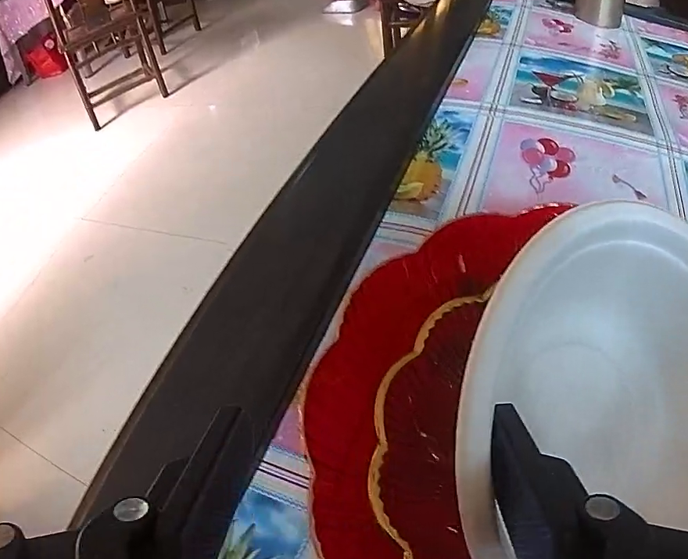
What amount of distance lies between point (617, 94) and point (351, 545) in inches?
16.12

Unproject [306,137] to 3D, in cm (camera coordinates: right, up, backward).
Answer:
(-13.7, 51.5, -169.7)

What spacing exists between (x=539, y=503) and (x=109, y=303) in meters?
1.389

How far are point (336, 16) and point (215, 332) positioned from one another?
2877mm

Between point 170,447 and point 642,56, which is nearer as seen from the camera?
point 170,447

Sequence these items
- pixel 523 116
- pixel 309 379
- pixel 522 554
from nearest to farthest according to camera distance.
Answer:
pixel 522 554 < pixel 309 379 < pixel 523 116

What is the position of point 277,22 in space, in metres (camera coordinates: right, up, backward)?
(-0.426, 1.587, -2.666)

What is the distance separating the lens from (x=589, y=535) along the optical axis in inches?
2.51

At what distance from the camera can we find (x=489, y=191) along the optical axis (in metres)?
0.280

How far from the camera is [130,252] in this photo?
4.580 feet

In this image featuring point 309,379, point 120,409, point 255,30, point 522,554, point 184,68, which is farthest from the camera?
point 255,30

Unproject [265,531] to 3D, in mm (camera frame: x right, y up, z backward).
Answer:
(-30, -94, -161)

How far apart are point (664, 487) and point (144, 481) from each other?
0.653 ft

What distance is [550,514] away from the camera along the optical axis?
0.226 feet

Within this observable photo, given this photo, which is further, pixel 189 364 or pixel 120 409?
pixel 120 409

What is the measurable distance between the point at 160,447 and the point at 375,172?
0.205m

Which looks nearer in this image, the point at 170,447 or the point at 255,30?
the point at 170,447

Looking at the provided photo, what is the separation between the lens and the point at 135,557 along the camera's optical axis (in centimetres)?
6.2

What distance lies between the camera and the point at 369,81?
39.0cm

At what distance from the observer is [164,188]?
1.600 m

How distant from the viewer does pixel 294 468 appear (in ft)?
0.588

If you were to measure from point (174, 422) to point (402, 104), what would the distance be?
0.926 ft

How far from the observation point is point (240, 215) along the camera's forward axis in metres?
1.441
